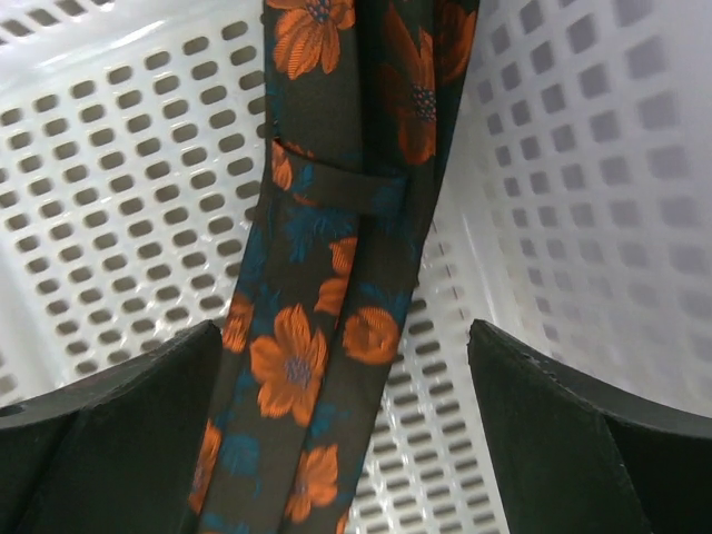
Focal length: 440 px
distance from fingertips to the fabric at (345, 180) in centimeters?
5.0 centimetres

